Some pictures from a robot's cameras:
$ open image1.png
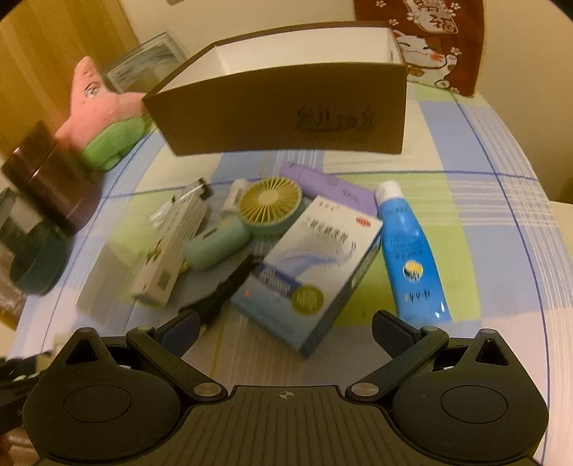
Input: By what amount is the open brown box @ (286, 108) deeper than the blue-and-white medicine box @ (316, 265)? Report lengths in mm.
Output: 83 millimeters
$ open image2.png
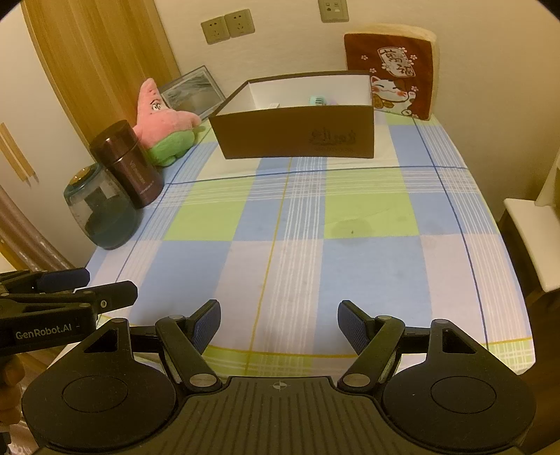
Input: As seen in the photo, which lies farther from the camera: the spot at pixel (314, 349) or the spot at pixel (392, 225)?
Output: the spot at pixel (392, 225)
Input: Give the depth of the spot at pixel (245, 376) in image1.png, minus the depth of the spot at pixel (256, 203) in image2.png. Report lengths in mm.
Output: -277 millimeters
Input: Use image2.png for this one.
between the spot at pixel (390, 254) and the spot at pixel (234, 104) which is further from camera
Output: the spot at pixel (234, 104)
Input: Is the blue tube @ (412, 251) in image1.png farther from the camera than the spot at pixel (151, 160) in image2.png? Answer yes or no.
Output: no
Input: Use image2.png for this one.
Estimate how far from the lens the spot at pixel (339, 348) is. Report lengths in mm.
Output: 280 millimeters
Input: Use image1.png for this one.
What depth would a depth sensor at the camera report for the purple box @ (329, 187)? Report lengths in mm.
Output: 263 millimeters
